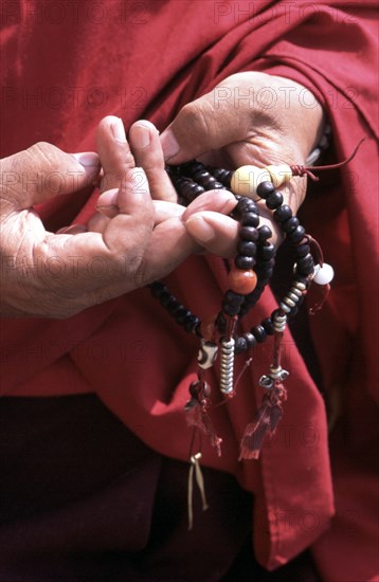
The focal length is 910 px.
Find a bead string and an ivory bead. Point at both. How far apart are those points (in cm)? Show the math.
Bead string: at (242, 294), depth ~ 63.3 cm
Ivory bead: at (249, 181), depth ~ 64.9 cm
Gap across the image ~ 8.1 cm
Depth gap = 64.9 - 63.3 = 1.6 cm
Total distance = sqrt(gap across the image**2 + depth gap**2) = sqrt(8.1**2 + 1.6**2) = 8.3 cm
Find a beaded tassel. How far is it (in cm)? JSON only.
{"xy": [269, 399], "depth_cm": 71.2}
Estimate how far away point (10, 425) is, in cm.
77.0
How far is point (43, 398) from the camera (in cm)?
76.5
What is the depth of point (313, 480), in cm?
78.0
